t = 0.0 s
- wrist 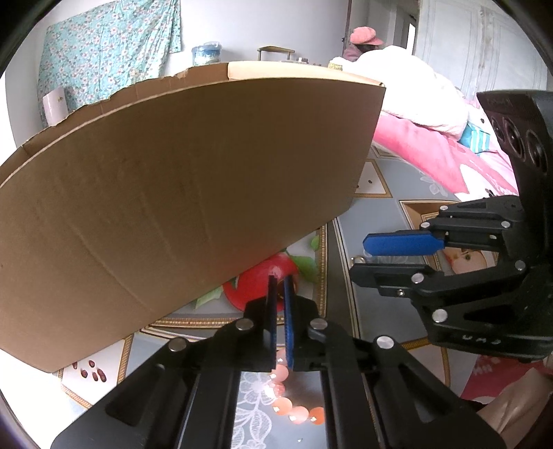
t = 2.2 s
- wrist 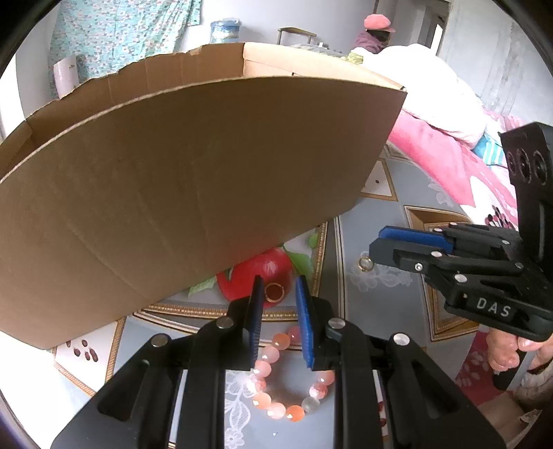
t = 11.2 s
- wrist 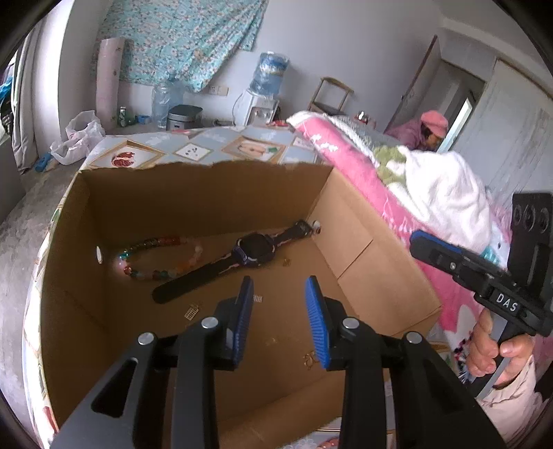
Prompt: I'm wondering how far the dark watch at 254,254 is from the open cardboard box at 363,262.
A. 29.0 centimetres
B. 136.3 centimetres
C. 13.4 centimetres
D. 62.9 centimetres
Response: C.

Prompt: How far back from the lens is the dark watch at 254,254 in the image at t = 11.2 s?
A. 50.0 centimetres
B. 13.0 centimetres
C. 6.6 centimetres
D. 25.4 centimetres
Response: D.

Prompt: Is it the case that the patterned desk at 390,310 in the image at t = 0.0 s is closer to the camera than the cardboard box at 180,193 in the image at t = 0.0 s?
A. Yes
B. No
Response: B.

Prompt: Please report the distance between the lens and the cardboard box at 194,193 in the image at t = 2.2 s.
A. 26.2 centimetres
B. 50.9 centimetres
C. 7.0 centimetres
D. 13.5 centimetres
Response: C.

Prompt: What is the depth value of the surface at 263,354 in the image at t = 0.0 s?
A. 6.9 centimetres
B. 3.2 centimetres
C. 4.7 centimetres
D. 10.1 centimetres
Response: A.

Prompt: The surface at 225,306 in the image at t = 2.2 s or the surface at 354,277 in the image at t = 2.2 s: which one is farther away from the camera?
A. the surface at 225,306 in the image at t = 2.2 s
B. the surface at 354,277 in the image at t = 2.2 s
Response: B.

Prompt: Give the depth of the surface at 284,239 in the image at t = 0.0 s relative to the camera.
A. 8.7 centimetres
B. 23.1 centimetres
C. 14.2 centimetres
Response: C.

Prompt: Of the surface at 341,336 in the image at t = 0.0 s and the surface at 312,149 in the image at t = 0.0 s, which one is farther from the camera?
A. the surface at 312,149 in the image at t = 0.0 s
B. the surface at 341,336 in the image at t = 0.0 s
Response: A.

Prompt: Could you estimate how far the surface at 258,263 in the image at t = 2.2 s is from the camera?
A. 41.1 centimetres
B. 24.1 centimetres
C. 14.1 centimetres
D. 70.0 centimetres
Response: C.

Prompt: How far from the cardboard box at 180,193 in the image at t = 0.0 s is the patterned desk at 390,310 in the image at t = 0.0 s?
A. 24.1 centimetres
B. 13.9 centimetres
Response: B.

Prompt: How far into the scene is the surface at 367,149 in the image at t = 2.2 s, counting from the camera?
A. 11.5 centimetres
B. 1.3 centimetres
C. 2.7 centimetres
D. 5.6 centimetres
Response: A.

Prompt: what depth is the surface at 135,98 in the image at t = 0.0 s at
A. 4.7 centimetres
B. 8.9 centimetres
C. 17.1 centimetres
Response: C.

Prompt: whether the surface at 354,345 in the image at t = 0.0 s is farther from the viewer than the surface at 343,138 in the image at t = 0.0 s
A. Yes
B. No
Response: B.

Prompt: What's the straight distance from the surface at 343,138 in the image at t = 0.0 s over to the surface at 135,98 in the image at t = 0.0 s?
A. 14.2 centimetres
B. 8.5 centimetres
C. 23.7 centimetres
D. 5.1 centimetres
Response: C.

